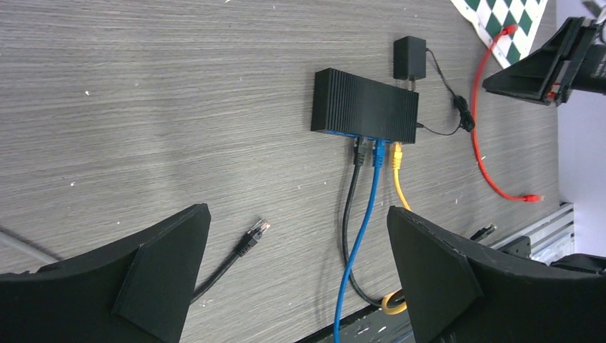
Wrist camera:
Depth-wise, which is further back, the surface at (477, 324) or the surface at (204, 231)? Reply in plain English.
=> The surface at (204, 231) lies farther out.
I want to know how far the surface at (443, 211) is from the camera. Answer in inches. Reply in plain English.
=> The surface at (443, 211) sits about 18.5 in away.
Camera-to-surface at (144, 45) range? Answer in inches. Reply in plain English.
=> Roughly 10.2 in.
